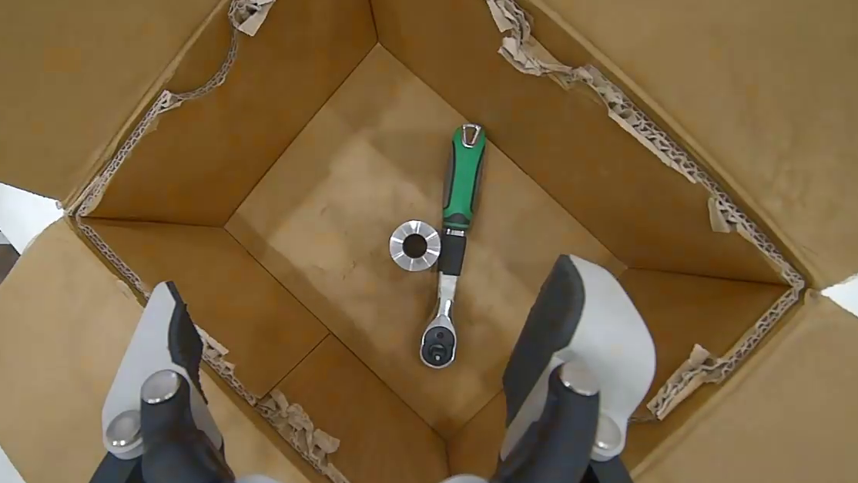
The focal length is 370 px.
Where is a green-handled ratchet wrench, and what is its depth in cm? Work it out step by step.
Location: (462, 184)
Edge pixels: (435, 368), (471, 123)
Size in pixels = √((471 − 435)² + (368 − 123)²) = 248 px
Real size ≈ 20.6 cm
Depth = focal length × real size ÷ size in pixels = 370 × 20.6 ÷ 248 = 30.7 cm
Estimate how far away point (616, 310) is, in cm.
8.3
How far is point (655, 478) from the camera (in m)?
0.155
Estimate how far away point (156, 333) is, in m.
0.096
